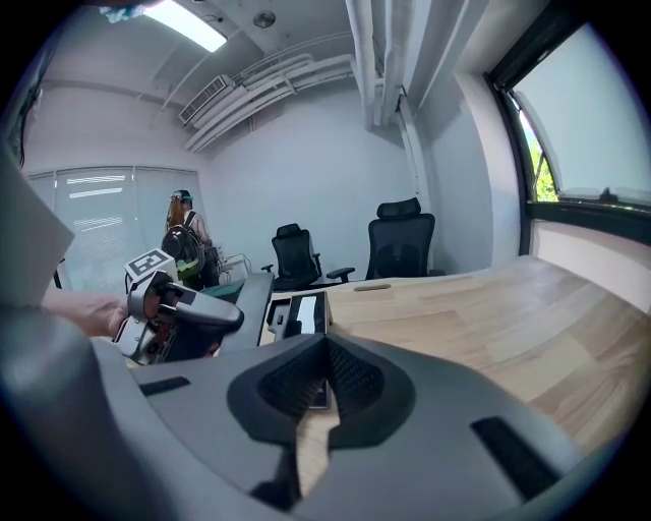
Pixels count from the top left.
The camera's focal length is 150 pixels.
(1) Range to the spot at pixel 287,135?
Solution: 1670 millimetres.
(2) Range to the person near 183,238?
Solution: 875 millimetres.
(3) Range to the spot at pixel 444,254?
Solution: 1318 millimetres.
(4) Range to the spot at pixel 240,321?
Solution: 162 millimetres.
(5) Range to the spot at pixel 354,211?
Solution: 1729 millimetres.
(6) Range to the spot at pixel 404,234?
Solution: 1017 millimetres.
